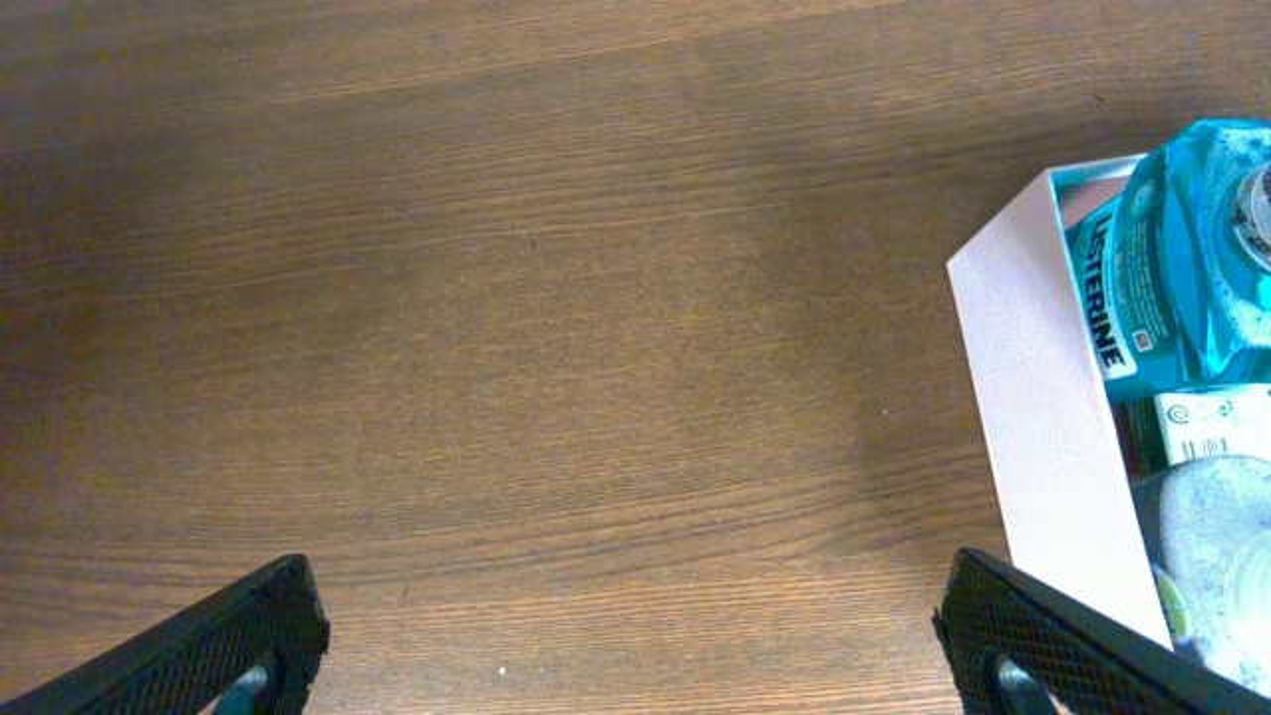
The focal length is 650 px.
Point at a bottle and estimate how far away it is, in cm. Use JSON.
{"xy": [1172, 247], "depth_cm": 17.9}
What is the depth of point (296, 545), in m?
0.319
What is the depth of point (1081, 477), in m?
0.220
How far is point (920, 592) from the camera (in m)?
0.283
